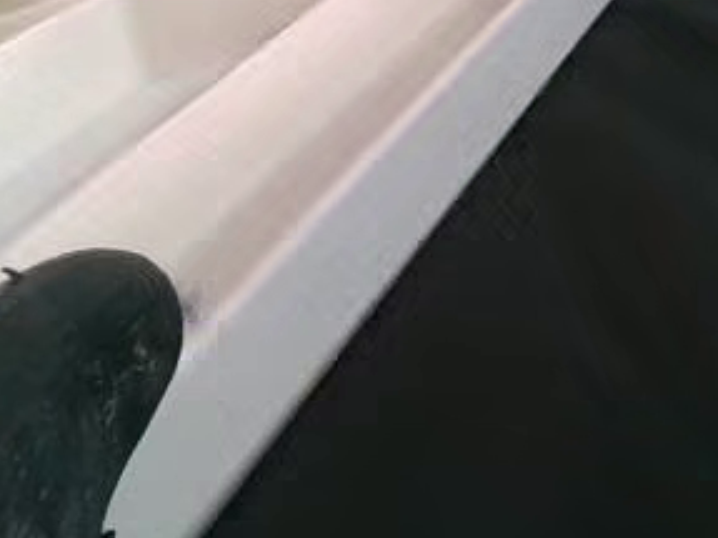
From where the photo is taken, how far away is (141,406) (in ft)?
0.305

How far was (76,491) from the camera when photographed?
0.077 metres

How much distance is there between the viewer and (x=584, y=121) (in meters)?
0.292

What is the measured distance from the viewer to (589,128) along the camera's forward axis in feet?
0.952

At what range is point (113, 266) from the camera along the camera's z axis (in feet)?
0.302
